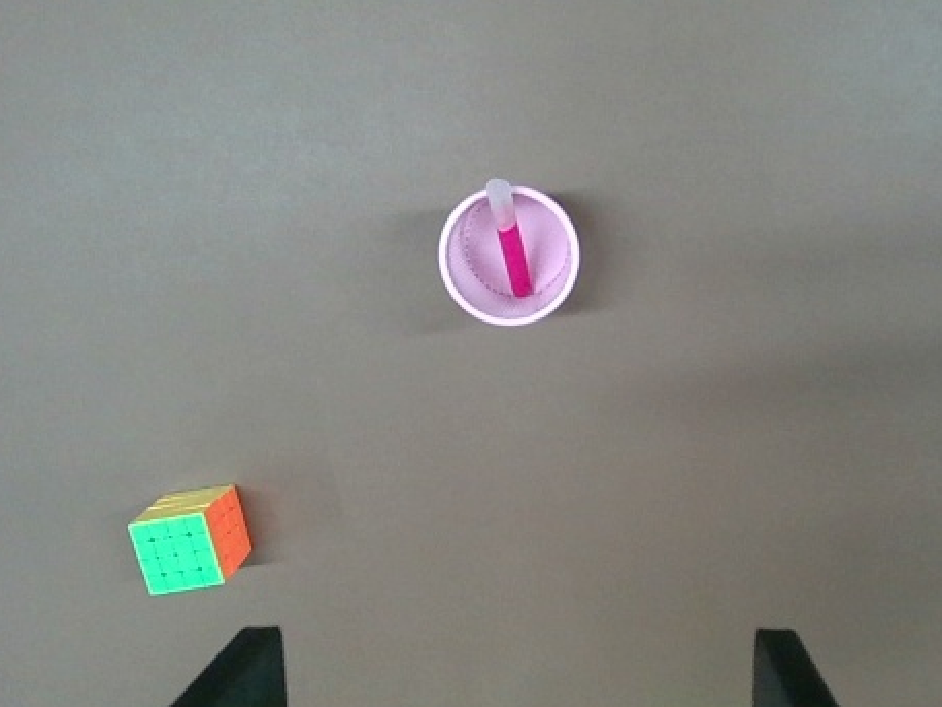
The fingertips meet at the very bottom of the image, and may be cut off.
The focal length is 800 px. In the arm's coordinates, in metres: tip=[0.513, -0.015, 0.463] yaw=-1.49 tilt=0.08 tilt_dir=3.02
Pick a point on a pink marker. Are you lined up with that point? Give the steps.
Pink marker: at (497, 190)
Where the gripper would land: (567, 355)
Error right in the image ≈ -0.037 m
Error up in the image ≈ 0.120 m
Image right, in the arm's axes = (cos(yaw), sin(yaw)) = (cos(-1.49), sin(-1.49)) = (0.081, -0.997)
Image up, in the arm's axes = (-sin(yaw), cos(yaw)) = (0.997, 0.081)
Move = error right · image right + error up · image up = -0.037 · (0.081, -0.997) + 0.120 · (0.997, 0.081) = (0.117, 0.047) m
Target = tip + move = (0.513, -0.015) + (0.117, 0.047) = (0.630, 0.032) m
Length of the move = √(0.117² + 0.047²) = 0.126 m
Lined up (within 0.02 m)? 0.126 ≥ 0.02, so no
